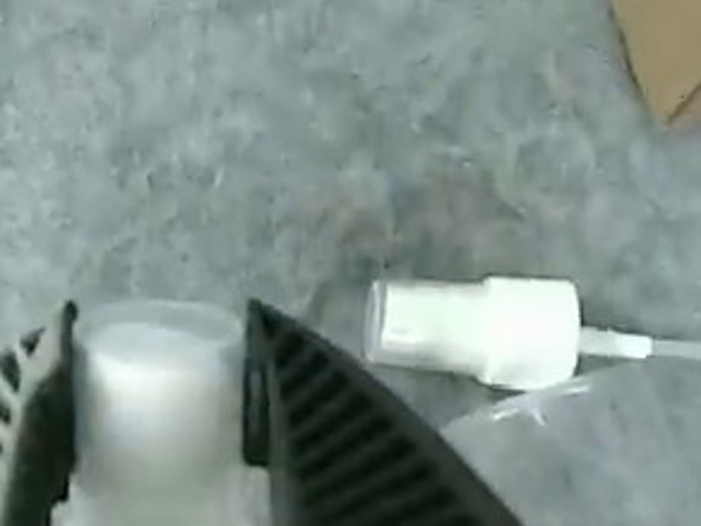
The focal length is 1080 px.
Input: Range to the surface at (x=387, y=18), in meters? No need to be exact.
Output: approx. 0.28m
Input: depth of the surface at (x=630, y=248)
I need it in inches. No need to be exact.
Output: approx. 10in
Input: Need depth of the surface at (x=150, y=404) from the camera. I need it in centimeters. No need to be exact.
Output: approx. 13cm
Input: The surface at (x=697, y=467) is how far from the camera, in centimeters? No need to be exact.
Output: approx. 23cm
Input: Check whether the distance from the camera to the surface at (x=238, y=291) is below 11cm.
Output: no
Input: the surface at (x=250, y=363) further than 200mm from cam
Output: no
